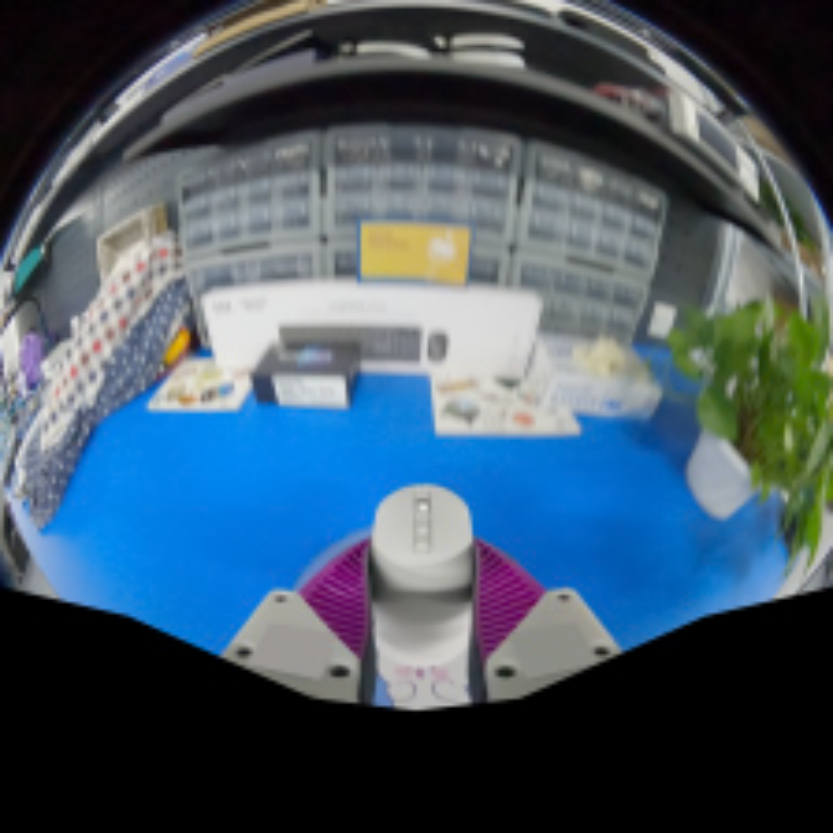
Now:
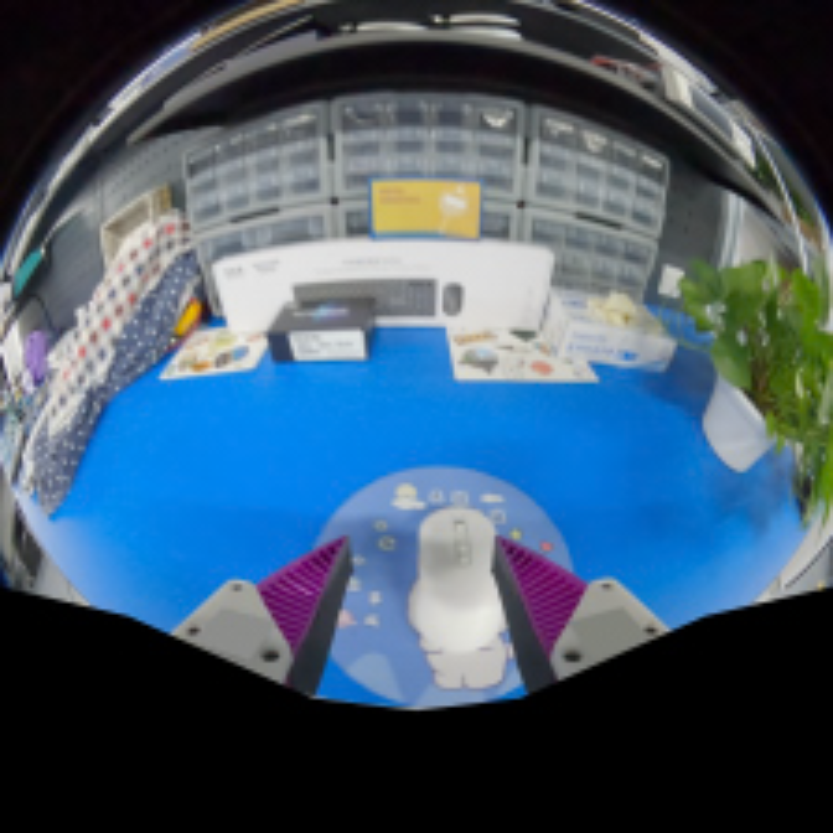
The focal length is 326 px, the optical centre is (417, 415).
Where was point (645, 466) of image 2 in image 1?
[623, 520]
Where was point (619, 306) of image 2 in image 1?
[605, 355]
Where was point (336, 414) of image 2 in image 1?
[316, 463]
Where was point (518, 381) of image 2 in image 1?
[499, 433]
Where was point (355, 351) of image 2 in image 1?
[337, 399]
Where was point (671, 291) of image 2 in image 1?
[661, 331]
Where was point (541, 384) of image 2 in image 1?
[522, 436]
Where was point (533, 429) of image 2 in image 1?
[511, 484]
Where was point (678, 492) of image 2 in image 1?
[656, 544]
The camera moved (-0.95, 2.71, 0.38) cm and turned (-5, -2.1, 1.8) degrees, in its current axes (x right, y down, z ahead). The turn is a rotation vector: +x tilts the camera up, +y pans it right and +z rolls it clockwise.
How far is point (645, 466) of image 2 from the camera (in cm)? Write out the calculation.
In image 1: (623, 520)
Lens distortion: too large to triangulate
Depth ≈ 30.3 cm
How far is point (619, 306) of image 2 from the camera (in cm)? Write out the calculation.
In image 1: (605, 355)
Lens distortion: too large to triangulate
Depth ≈ 39.6 cm
